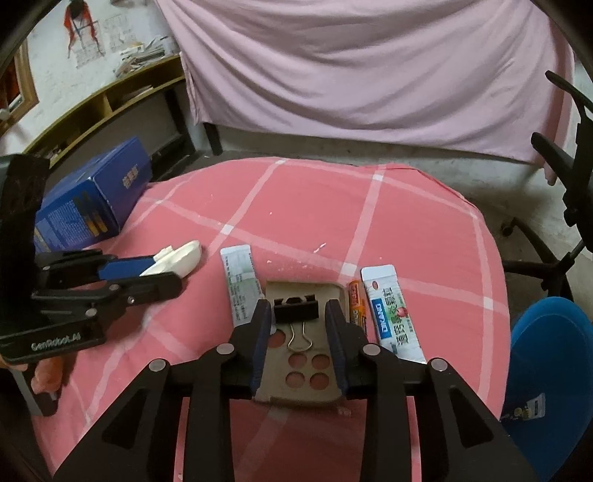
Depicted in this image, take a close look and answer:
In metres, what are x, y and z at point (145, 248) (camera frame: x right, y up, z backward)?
(-0.132, -0.001, -0.171)

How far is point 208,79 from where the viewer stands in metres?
0.783

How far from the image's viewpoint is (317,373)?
0.099 metres

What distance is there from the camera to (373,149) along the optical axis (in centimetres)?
89.8

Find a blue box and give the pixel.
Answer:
(92, 207)

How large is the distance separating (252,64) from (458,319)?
1.028 m

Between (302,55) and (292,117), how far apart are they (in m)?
0.285

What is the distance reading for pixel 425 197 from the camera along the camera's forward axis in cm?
17.6

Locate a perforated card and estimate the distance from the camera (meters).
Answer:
[300,363], 0.104 meters

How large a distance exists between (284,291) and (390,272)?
0.068m

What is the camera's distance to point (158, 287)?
126mm

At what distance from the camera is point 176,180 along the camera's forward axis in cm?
24.8

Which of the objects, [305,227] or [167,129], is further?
[167,129]

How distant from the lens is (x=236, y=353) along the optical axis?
0.074 m

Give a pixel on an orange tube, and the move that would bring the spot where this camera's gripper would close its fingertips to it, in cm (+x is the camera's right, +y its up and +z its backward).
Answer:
[356,306], offset (3.4, 0.3, 0.6)

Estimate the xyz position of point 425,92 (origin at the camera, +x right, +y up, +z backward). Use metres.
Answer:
(0.465, 0.546, -0.565)

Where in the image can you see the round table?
(315,207)

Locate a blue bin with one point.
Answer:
[548,370]

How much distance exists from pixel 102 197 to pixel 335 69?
2.760 ft

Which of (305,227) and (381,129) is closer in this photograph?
(305,227)

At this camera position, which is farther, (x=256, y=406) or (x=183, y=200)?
(x=183, y=200)

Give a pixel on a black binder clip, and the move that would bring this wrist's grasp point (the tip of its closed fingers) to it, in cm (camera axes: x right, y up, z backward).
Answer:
(296, 309), offset (0.0, 0.3, 0.9)

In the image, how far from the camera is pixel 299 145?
104.5cm
